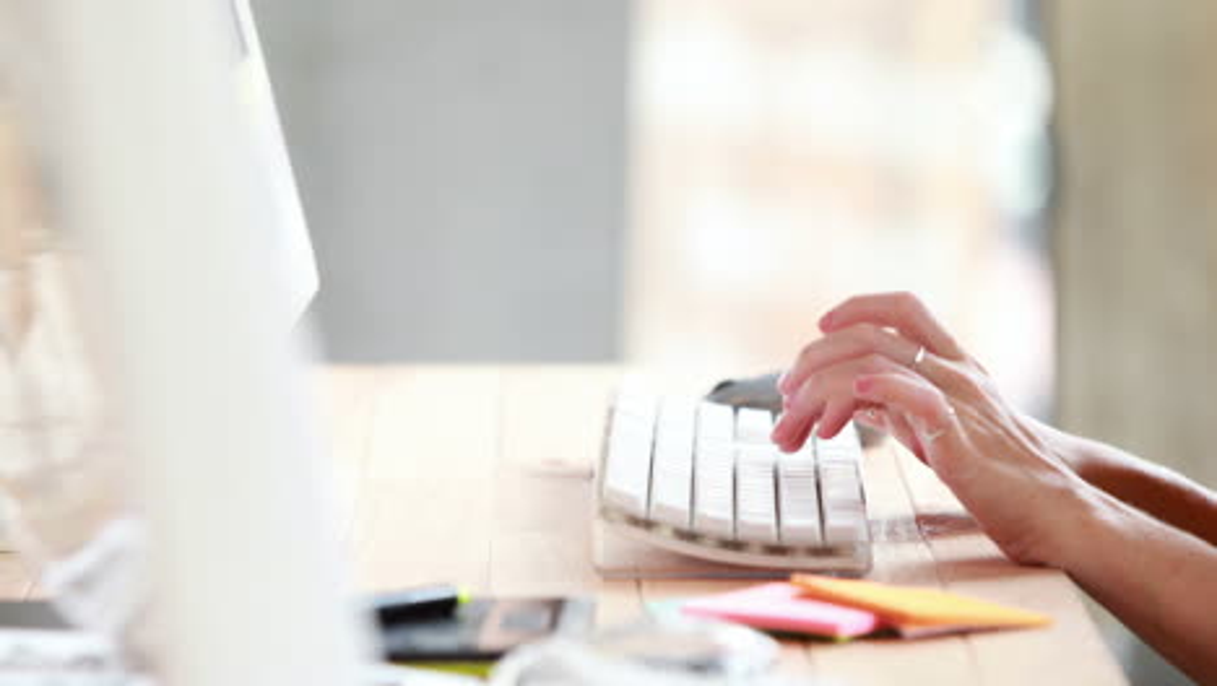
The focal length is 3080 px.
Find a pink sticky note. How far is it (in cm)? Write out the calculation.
Location: (784, 611)
Edges: (685, 604), (877, 624)
Size in the image = √((877 - 685)² + (624 - 604)²) = 193 px
Actual size ≈ 9.9 cm
Depth = focal length × actual size / size in the image = 3080 × 9.9 / 193 = 158.0 cm
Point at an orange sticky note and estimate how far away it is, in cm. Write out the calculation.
Location: (916, 604)
Edges: (791, 580), (1049, 622)
Size in the image = √((1049 - 791)² + (622 - 580)²) = 261 px
Actual size ≈ 13.5 cm
Depth = focal length × actual size / size in the image = 3080 × 13.5 / 261 = 159.3 cm
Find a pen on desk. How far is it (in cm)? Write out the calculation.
Location: (417, 604)
Edges: (373, 609), (466, 596)
Size in the image = √((466 - 373)² + (609 - 596)²) = 94 px
Actual size ≈ 4.8 cm
Depth = focal length × actual size / size in the image = 3080 × 4.8 / 94 = 157.3 cm
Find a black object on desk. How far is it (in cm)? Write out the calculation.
Location: (482, 630)
Edges: (383, 645), (594, 606)
Size in the image = √((594 - 383)² + (645 - 606)²) = 215 px
Actual size ≈ 10.7 cm
Depth = focal length × actual size / size in the image = 3080 × 10.7 / 215 = 153.3 cm
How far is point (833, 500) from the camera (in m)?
1.723
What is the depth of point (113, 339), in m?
1.174
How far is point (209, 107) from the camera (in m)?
1.178
